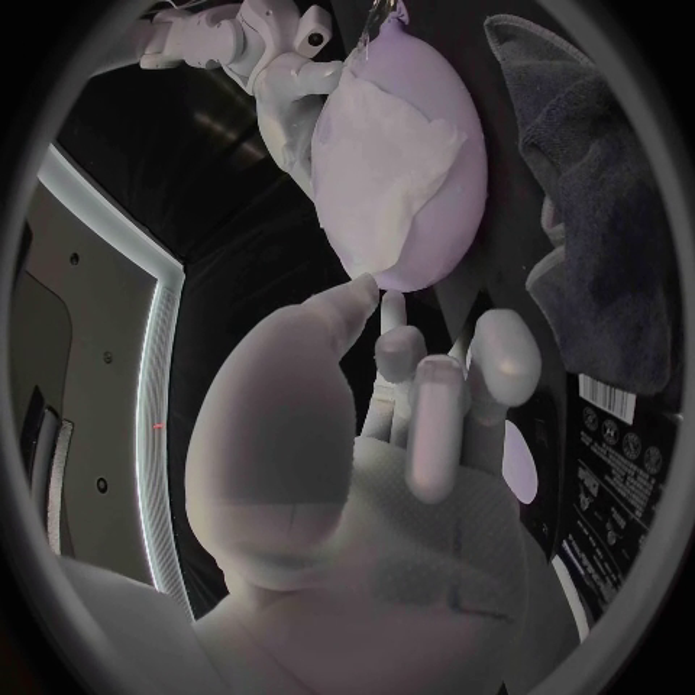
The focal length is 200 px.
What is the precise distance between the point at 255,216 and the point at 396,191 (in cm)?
133.4

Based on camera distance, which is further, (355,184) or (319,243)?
(319,243)

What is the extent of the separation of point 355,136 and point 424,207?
0.06 metres

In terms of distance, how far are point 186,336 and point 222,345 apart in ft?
1.47

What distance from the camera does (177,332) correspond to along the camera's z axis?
1.07 metres

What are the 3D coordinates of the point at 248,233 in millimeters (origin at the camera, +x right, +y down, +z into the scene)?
(-648, -579, 1055)

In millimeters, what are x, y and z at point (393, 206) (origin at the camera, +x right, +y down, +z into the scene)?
(28, -78, 119)

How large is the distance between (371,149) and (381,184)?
2.0cm

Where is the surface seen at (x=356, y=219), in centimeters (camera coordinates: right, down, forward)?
(0.4, -8.2, 14.2)

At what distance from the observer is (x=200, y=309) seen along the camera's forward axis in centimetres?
103.4

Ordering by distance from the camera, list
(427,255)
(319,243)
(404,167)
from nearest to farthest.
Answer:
(404,167)
(427,255)
(319,243)

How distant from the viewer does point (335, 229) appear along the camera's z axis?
162 millimetres

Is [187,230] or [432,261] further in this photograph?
[187,230]

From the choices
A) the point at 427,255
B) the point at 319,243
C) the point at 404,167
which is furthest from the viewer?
the point at 319,243

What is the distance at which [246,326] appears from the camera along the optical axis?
2.801 ft

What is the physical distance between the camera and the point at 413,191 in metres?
0.11

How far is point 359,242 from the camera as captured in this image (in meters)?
0.15

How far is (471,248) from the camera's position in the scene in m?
0.20

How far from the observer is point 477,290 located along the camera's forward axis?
0.21 meters

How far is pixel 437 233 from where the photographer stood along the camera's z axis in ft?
0.43

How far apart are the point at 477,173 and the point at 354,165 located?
91mm

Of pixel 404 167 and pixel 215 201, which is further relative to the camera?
pixel 215 201

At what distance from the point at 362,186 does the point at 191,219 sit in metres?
1.55
